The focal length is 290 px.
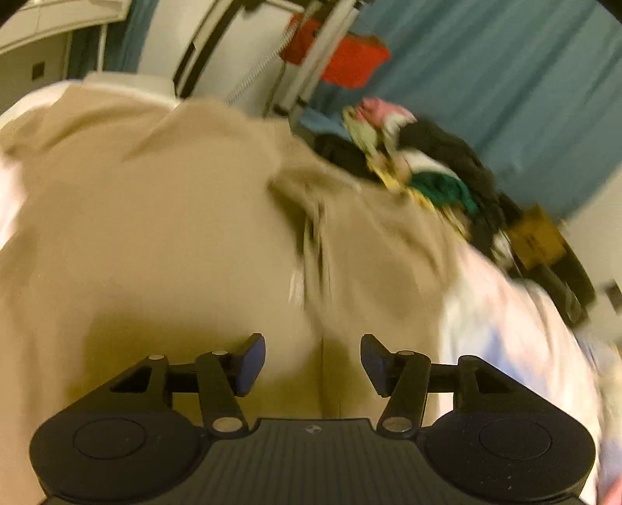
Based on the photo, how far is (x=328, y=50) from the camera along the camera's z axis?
0.706 meters

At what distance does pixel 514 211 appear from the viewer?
1.311m

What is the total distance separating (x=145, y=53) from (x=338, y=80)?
3.909ft

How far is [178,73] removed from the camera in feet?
2.894

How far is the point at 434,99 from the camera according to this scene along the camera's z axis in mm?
1055

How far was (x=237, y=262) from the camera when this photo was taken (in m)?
0.192

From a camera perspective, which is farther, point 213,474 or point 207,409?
point 207,409

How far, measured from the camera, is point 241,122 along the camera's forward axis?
26.8cm

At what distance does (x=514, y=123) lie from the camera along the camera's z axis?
999mm

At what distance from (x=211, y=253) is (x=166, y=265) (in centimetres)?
3.3

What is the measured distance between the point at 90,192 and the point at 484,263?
53.3 cm

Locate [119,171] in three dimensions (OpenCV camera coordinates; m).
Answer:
(-0.152, -0.077, 0.179)

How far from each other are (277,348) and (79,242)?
0.484 feet

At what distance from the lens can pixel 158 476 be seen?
3.9cm

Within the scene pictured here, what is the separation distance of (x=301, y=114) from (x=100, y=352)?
102.5cm

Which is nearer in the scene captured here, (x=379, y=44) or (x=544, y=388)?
(x=544, y=388)

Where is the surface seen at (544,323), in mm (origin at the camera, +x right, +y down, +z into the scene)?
(474, 109, 445)

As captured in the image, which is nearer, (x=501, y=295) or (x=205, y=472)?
(x=205, y=472)

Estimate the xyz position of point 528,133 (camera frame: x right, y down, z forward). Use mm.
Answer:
(1057, -672, 1002)

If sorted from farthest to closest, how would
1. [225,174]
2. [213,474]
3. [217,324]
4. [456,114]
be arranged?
1. [456,114]
2. [225,174]
3. [217,324]
4. [213,474]

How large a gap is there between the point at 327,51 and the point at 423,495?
98.7cm

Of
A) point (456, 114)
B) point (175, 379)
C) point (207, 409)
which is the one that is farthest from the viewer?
point (456, 114)

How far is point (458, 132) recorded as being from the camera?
3.732 feet
